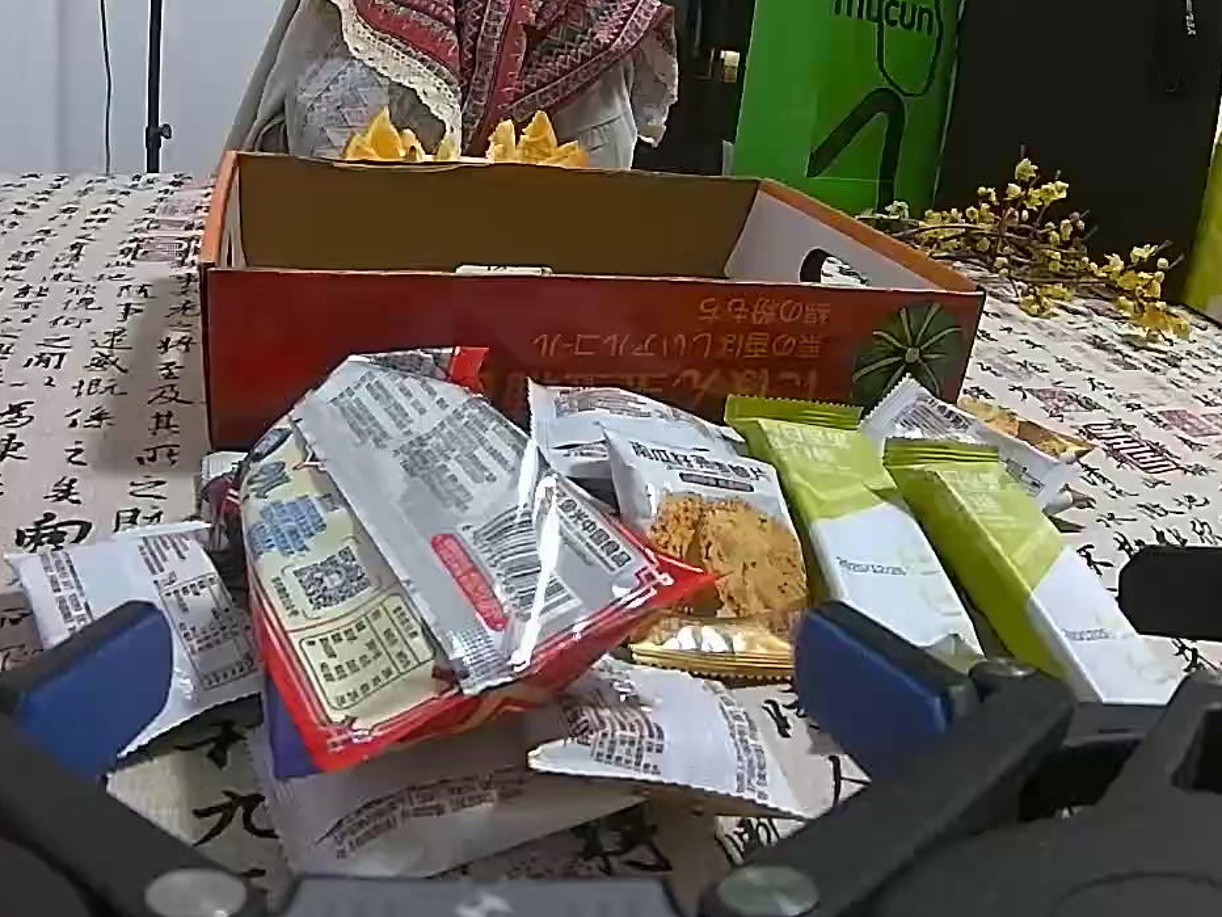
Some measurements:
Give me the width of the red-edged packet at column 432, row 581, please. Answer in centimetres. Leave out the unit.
7.8

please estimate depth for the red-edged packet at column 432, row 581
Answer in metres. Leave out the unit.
0.204

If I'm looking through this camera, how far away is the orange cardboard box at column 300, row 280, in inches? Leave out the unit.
12.9

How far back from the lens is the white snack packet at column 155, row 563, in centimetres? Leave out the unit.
24.0

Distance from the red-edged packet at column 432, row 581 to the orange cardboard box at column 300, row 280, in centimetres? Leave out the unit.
15.3

